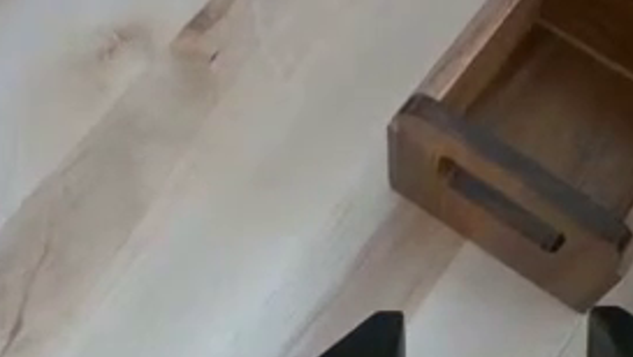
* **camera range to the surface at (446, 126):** 8 in.
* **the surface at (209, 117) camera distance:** 11 in.
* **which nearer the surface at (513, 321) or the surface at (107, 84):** The surface at (513, 321).
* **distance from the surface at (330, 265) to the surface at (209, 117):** 3 in.
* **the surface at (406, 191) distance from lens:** 10 in.
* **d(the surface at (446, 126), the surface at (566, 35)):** 4 in.
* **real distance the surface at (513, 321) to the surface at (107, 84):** 7 in.
